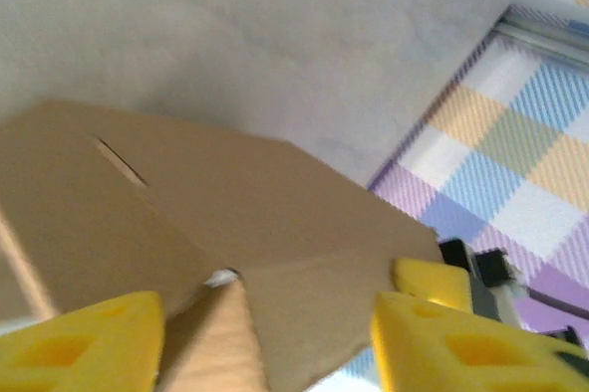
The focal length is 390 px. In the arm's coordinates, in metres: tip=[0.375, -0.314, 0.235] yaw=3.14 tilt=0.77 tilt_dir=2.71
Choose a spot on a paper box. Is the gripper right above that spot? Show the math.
Paper box: pixel (107, 203)
Where the gripper would land: (4, 32)
Error right in the picture ≈ -0.010 m (measured parallel to the ground, though from here the point appears right of the landing spot)
Error up in the picture ≈ -0.017 m
Picture right, in the arm's axes = (cos(yaw), sin(yaw)) = (cos(3.14), sin(3.14)) = (-1.000, 0.002)
Picture up, in the arm's axes = (-sin(yaw), cos(yaw)) = (-0.002, -1.000)
Move = error right × picture right + error up × picture up = -0.010 × (-1.000, 0.002) + (-0.017) × (-0.002, -1.000) = (0.010, 0.017) m
Target = tip + move = (0.375, -0.314) + (0.010, 0.017) = (0.385, -0.297) m
Length of the move = √(0.010² + 0.017²) = 0.01972 m
Lined up (within 0.02 m)? 0.01972 < 0.02, so yes
